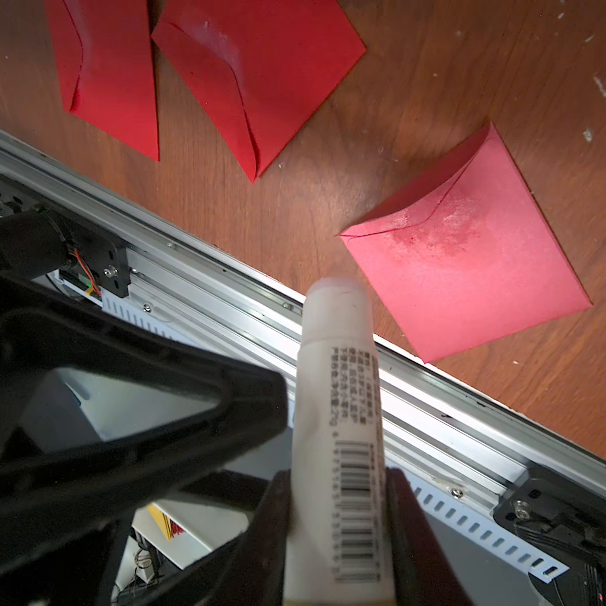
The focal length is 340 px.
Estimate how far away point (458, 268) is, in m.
0.204
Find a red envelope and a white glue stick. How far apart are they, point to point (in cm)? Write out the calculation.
Red envelope: at (458, 255), depth ~ 20.0 cm
White glue stick: at (337, 544), depth ~ 6.9 cm
Difference in the image plane ~ 9.8 cm
Depth difference = 20.0 - 6.9 = 13.1 cm
Distance = sqrt(difference in the image plane**2 + depth difference**2) = sqrt(9.8**2 + 13.1**2) = 16.4 cm
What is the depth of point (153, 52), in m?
0.225
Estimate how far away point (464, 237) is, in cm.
19.4
